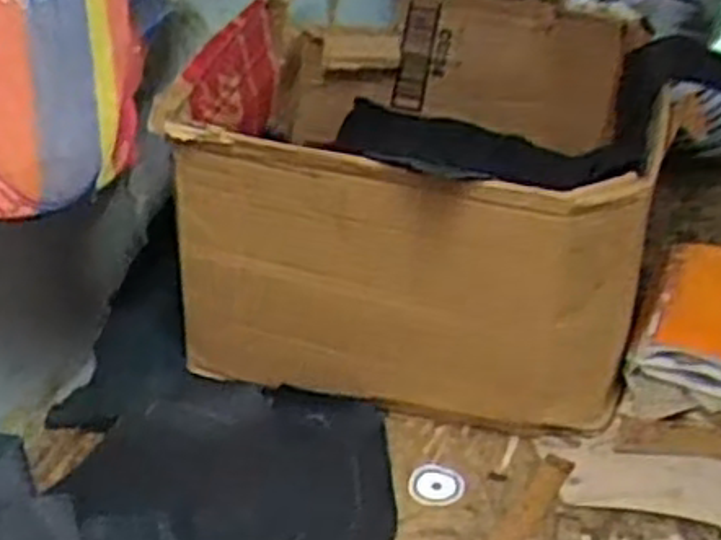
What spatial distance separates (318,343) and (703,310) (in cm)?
32.9

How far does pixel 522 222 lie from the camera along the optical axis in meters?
0.649

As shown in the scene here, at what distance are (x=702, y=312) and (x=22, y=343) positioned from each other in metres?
0.557

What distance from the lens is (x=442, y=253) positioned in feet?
2.240

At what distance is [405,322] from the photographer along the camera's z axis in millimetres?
732

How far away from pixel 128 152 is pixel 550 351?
0.327 metres

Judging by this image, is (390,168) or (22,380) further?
(22,380)

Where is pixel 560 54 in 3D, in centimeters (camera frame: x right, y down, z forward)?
(19.8, -21.3, 100.5)

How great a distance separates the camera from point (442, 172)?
64.1 cm

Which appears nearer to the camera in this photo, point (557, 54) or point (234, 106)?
point (234, 106)

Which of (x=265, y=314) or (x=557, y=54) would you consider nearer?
(x=265, y=314)

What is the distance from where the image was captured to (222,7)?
1.039 meters

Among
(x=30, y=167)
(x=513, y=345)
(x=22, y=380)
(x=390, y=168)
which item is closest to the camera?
(x=30, y=167)

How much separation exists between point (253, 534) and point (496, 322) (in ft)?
0.741

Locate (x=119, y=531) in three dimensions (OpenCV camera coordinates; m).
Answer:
(-0.163, 0.176, 0.672)

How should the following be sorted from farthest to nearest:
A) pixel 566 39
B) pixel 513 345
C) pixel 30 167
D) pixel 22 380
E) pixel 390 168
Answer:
pixel 566 39, pixel 22 380, pixel 513 345, pixel 390 168, pixel 30 167

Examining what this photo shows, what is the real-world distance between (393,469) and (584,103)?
0.456 meters

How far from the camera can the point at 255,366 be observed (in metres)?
0.797

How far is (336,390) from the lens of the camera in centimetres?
79.0

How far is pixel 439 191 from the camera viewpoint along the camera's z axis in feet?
2.129

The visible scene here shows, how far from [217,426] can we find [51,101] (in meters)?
0.326

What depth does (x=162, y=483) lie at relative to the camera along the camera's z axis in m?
0.731

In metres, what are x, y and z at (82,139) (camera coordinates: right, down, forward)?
(-0.162, -0.076, 0.581)
